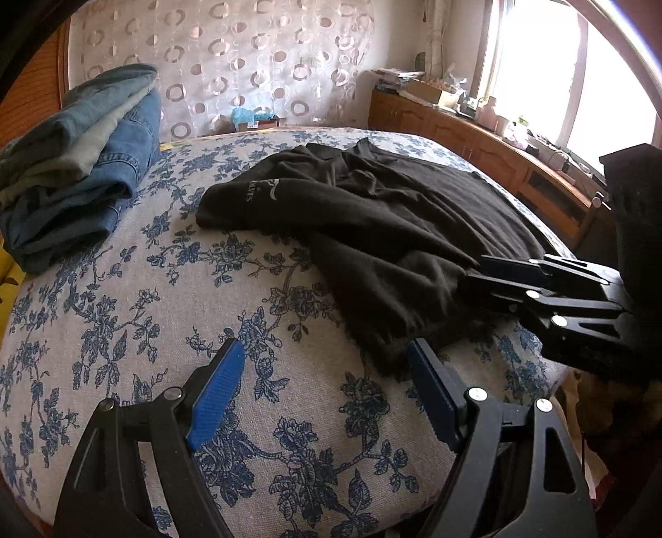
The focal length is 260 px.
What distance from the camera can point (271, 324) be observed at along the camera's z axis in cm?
13.4

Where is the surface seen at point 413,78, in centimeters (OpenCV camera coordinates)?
(68.0, -153.5, 142.5)

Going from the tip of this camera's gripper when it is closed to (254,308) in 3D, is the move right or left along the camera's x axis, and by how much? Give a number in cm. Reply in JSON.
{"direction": "left", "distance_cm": 3.9}

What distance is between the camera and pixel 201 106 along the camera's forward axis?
53.61 inches

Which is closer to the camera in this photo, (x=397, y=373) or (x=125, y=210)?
(x=397, y=373)

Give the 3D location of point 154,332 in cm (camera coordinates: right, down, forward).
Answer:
(-9.5, 3.0, 12.0)

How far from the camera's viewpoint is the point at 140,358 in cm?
10.8

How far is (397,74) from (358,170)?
1936 millimetres

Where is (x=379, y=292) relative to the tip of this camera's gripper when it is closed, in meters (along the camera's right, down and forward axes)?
(0.031, -0.027, 0.010)

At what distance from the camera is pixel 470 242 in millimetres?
190

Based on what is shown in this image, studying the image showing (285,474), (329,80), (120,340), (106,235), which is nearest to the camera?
(285,474)

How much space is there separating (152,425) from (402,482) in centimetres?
10.1

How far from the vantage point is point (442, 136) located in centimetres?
133.3

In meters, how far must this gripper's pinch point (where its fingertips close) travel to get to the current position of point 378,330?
0.030

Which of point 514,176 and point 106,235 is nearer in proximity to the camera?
point 106,235

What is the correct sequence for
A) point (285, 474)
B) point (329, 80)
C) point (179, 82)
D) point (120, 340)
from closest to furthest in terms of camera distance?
point (285, 474) < point (120, 340) < point (179, 82) < point (329, 80)

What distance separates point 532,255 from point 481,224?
0.072 m

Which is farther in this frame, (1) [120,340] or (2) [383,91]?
(2) [383,91]

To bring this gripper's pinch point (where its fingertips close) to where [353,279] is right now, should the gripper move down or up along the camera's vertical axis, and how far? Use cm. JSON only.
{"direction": "up", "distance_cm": 3.5}

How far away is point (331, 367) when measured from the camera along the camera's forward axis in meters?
0.121

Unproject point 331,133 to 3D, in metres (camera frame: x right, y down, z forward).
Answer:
(0.011, -0.244, 0.382)

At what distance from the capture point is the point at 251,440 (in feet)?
0.301

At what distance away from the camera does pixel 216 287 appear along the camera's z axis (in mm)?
147

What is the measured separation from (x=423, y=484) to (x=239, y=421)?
0.290 feet

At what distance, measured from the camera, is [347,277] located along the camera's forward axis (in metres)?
0.151

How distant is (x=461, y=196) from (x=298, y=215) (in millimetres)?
205

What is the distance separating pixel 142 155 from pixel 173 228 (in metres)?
0.081
